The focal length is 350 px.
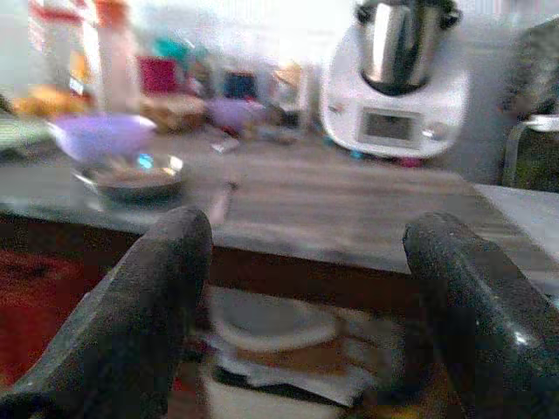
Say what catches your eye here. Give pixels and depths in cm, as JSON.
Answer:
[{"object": "metal bowl", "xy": [131, 175], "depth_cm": 47.9}]

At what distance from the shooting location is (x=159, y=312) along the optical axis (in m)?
0.06

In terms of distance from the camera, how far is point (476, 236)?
0.263 ft

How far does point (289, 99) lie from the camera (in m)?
0.91

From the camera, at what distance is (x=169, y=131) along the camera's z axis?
0.77 m

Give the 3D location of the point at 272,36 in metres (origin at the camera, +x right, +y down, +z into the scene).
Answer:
(-0.016, -0.446, 0.917)

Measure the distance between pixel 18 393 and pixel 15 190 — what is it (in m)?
0.47

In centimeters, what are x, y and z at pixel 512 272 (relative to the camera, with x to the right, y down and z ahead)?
(4.5, 1.3, 6.7)

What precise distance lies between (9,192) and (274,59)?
0.71 meters

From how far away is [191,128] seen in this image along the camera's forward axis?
2.633 feet

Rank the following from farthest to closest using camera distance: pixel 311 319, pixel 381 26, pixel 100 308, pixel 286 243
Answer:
pixel 311 319 > pixel 381 26 > pixel 286 243 > pixel 100 308

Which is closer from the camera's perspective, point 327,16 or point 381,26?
point 381,26

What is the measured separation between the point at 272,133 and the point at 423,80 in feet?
1.08

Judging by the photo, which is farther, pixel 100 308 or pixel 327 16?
pixel 327 16

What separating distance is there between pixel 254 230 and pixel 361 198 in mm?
180

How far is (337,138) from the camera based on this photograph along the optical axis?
0.70 metres

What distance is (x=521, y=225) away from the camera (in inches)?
17.62

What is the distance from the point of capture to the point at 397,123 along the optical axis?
0.69 metres
